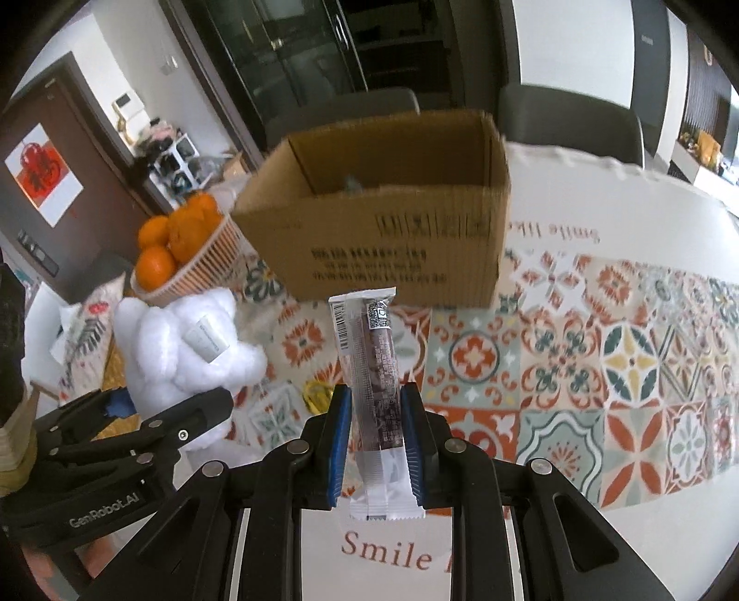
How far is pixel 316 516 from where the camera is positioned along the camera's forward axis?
201 millimetres

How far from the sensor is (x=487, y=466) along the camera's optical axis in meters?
0.063

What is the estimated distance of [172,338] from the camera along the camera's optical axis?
4.01 inches

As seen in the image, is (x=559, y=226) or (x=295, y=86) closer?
(x=559, y=226)

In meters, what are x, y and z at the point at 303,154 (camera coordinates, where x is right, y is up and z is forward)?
(-0.082, 0.180, 0.313)

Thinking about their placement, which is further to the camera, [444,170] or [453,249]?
[444,170]

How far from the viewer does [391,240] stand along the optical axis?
0.717ft

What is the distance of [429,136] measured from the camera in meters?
0.263

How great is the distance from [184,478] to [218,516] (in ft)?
1.046

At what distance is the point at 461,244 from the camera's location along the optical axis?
8.04 inches

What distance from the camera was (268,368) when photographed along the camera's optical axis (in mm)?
302

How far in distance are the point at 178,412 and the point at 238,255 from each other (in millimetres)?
373

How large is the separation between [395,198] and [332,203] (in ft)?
0.152

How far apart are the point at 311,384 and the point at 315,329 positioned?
2.81 inches

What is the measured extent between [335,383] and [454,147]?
0.909ft

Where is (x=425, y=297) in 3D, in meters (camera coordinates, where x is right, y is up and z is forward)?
(0.055, 0.003, 0.278)

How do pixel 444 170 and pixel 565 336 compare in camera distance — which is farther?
pixel 444 170

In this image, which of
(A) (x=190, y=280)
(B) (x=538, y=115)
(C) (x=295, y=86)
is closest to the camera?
(A) (x=190, y=280)

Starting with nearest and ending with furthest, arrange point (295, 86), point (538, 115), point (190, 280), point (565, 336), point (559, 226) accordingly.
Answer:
point (565, 336), point (559, 226), point (190, 280), point (538, 115), point (295, 86)

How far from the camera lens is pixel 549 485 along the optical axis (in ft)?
0.169

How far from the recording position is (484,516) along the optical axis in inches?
1.80

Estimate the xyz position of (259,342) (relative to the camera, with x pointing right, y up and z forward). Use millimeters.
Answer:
(-133, -50, 325)

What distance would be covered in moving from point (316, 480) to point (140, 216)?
218.2 centimetres
